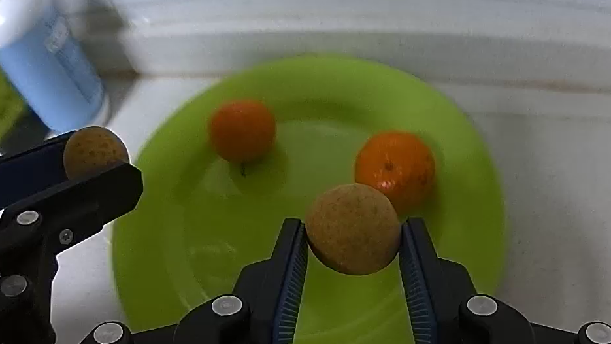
Query: Would `dist(the white-and-blue pump bottle at (x=25, y=32)) < dist(the brown fruit at (x=352, y=224))` evaluate to true, with dist measured from the camera?
Result: No
Query: If I want a cropped picture showing the white-and-blue pump bottle at (x=25, y=32) without the brown fruit at (x=352, y=224), should I cut from the left or right side?
Result: Right
Query: Would shifting the white-and-blue pump bottle at (x=25, y=32) to the left, in the camera's view, reduce its clearance from the brown fruit at (x=352, y=224)?
Result: No
Query: Pulled directly away from the camera, would the white-and-blue pump bottle at (x=25, y=32) lead the way ahead of the brown fruit at (x=352, y=224)?
Result: Yes
Query: With y measured upward from the image's bottom edge, which of the white-and-blue pump bottle at (x=25, y=32) or the brown fruit at (x=352, y=224) comes first when sorting by y ascending?
Result: The brown fruit
